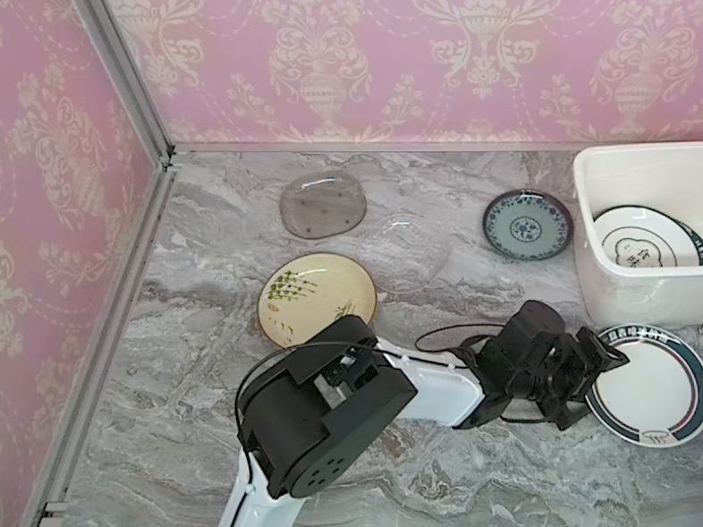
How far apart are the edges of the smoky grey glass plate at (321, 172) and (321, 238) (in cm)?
13.0
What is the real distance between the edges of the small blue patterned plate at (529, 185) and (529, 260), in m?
0.143
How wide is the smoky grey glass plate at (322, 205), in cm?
15.1
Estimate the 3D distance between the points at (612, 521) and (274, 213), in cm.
70.1
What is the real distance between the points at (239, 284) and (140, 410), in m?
0.227
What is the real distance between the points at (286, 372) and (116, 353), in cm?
58.1
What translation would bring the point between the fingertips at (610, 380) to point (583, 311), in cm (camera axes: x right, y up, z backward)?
-1.4, 7.7, -11.1
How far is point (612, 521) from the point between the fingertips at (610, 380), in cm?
17.4
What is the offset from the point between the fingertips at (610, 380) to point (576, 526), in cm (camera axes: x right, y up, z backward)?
-6.2, -16.0, 8.2
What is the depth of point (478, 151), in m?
1.237
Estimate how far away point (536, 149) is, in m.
1.248
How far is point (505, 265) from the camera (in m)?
1.074
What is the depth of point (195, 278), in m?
1.061
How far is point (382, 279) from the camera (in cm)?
105.5
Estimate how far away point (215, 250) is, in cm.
109.4
